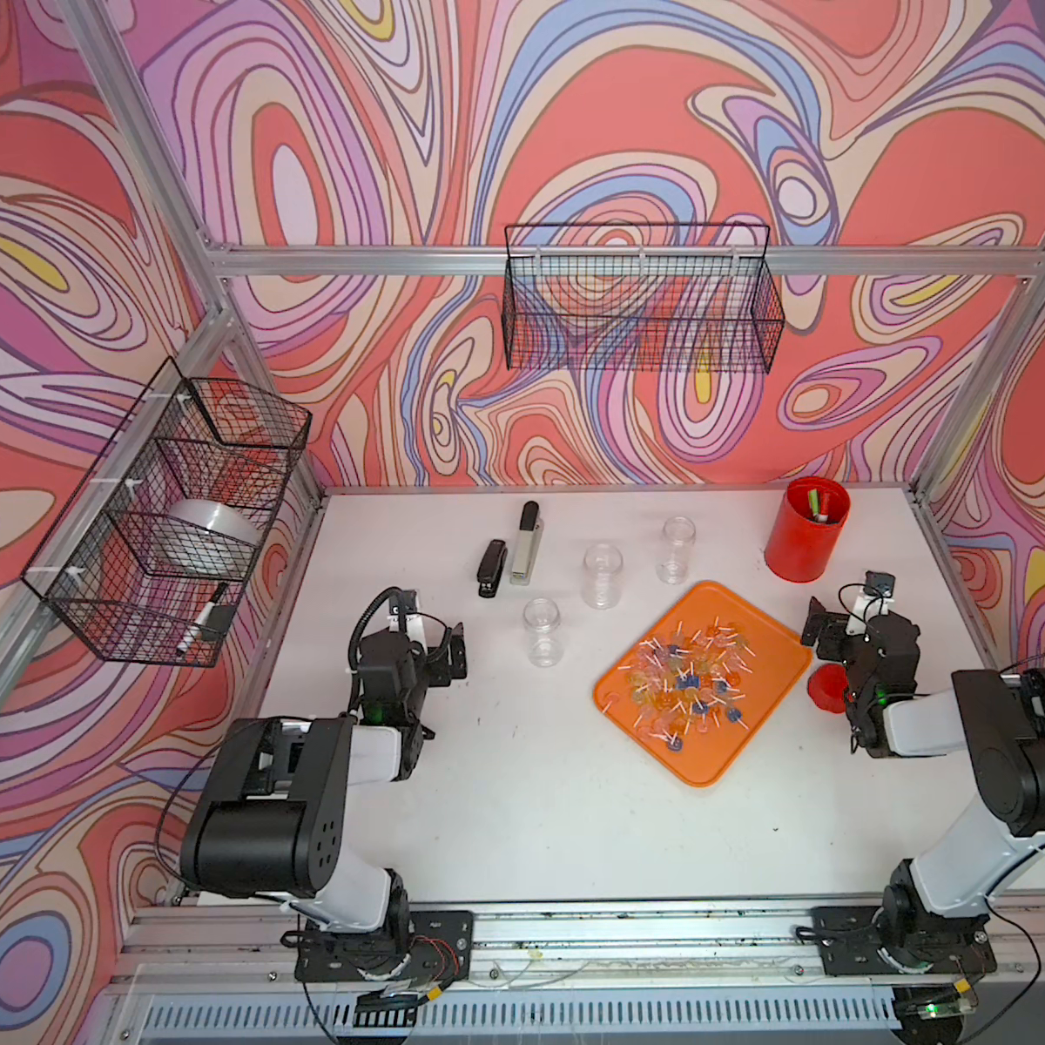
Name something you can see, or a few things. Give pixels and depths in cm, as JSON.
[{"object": "white roll in basket", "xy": [192, 535], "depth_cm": 71.1}]
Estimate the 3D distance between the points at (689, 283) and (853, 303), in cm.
26.1
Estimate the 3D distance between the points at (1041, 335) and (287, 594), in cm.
127.5
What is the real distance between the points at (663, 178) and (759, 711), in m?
0.757
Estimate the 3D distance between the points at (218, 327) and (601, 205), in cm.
58.1
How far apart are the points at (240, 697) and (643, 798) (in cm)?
64.7
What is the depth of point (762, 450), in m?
1.209
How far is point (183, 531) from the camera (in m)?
0.704
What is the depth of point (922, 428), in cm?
117.7
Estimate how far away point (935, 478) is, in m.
1.225
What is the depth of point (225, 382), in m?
0.830
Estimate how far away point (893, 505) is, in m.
1.219
